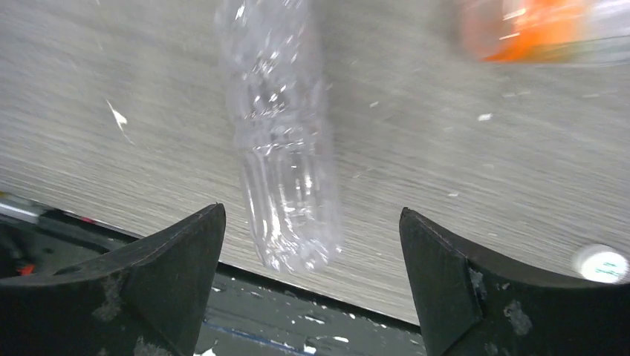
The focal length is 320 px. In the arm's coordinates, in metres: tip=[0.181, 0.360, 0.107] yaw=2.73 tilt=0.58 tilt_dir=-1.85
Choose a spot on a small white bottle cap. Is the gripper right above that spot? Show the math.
Small white bottle cap: pixel (600, 263)
Going straight down, the gripper lands at: (324, 161)
Gap right in the image ≈ 0.218 m
Gap up in the image ≈ -0.076 m
Image right, in the arm's axes = (cos(yaw), sin(yaw)) = (cos(2.73), sin(2.73)) = (-0.916, 0.400)
Image up, in the arm's axes = (-sin(yaw), cos(yaw)) = (-0.400, -0.916)
Move = gap right × image right + gap up × image up = 0.218 × (-0.916, 0.400) + (-0.076) × (-0.400, -0.916) = (-0.169, 0.157) m
Target = tip + move = (0.181, 0.360) + (-0.169, 0.157) = (0.012, 0.517) m
Distance to move = √((-0.169)² + 0.157²) = 0.231 m
Lined up (within 0.02 m)? 0.231 ≥ 0.02, so no
